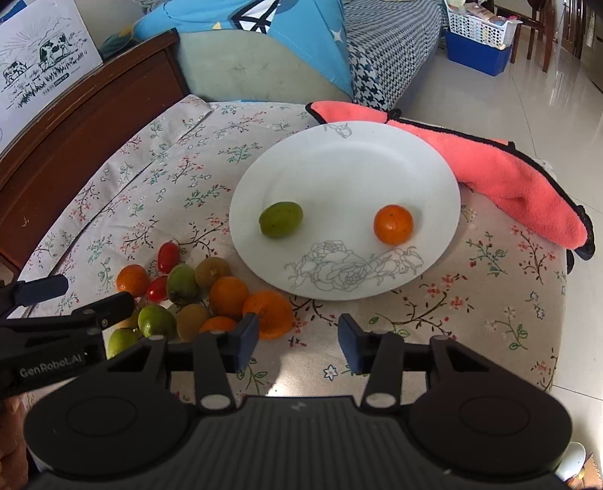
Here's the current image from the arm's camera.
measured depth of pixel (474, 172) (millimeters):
207
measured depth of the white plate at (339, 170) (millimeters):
260
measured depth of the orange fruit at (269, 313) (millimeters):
174
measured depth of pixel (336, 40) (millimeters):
296
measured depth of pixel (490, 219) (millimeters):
211
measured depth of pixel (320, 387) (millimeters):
165
